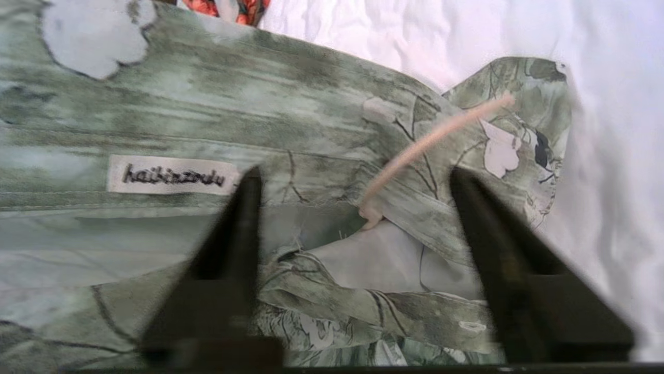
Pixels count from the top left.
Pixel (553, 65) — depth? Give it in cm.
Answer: Maybe 27.8 cm.
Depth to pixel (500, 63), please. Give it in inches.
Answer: Looks like 12.1 in.
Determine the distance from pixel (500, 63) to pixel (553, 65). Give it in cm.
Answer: 4.4 cm or so.
